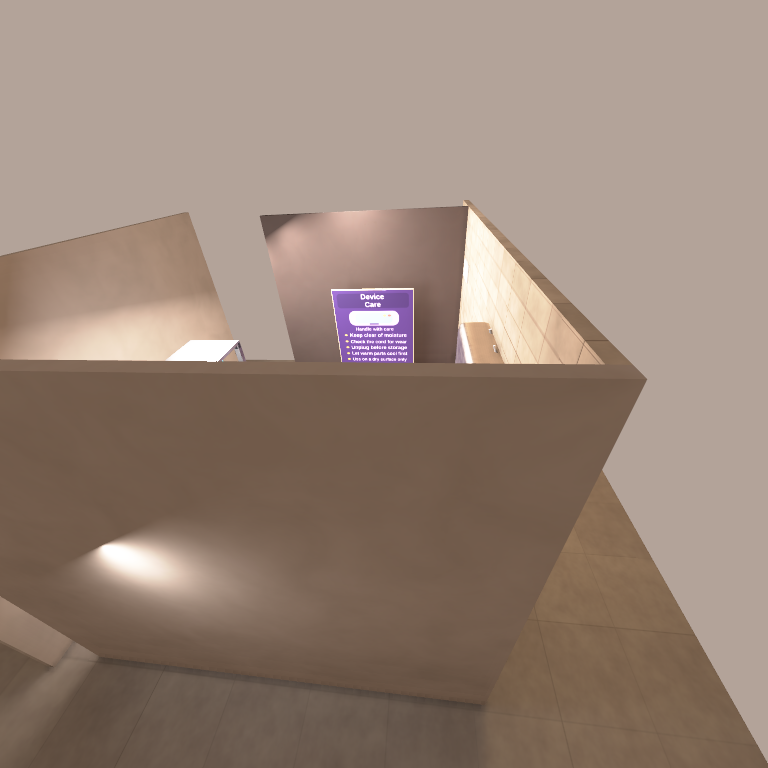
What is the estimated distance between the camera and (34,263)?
203.9 cm

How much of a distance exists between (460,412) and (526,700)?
7.653ft

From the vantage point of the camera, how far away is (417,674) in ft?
5.657

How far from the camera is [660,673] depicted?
2.004 m

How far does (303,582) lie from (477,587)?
0.636 meters

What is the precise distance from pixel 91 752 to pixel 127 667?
0.380m

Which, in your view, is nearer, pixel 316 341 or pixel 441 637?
pixel 441 637

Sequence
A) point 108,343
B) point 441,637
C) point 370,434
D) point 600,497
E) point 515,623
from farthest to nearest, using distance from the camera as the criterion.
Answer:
point 600,497, point 108,343, point 441,637, point 515,623, point 370,434

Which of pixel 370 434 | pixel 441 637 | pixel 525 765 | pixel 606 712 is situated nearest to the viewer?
pixel 370 434

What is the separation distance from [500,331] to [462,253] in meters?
1.603

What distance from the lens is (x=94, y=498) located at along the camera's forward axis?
1025 millimetres

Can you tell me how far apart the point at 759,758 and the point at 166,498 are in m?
3.193

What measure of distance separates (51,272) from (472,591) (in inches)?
120.62

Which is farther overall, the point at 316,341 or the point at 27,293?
the point at 316,341

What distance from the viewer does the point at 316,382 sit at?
26.33 inches

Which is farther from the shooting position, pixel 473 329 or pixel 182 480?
pixel 473 329

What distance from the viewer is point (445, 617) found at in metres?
1.271

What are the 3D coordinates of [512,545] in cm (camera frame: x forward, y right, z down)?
(93.7, 37.2, 46.8)

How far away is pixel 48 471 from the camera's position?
0.963 m

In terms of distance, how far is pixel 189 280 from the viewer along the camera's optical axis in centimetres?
339.6

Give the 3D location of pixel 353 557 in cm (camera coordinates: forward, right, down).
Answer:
(107.2, -10.1, 57.5)

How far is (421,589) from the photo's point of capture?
1.154 m

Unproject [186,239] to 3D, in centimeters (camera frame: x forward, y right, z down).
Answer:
(334.4, -204.1, -149.4)
